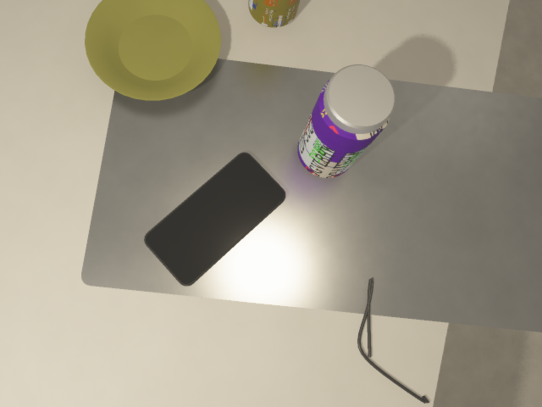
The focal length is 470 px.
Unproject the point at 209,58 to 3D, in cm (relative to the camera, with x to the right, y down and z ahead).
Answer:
(-7.2, -17.0, 54.7)

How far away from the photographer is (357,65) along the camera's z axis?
0.419 metres

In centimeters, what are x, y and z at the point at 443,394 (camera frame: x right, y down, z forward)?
(46.7, 51.8, 129.2)

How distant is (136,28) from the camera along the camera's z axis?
1.844 ft

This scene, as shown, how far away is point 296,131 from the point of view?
1.829 feet

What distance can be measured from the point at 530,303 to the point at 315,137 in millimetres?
314

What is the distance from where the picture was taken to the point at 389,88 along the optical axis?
16.41 inches

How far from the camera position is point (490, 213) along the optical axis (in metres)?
0.560

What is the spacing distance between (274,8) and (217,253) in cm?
29.0

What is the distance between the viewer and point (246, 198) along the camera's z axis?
523 mm

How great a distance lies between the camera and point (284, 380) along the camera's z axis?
1.613ft

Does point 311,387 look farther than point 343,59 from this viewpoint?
No

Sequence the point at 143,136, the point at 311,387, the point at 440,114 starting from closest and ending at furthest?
the point at 311,387 → the point at 143,136 → the point at 440,114

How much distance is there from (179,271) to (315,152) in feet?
0.628

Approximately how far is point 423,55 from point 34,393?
0.591 m

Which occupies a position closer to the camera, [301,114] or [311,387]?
[311,387]

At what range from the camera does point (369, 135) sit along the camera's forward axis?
42.4cm

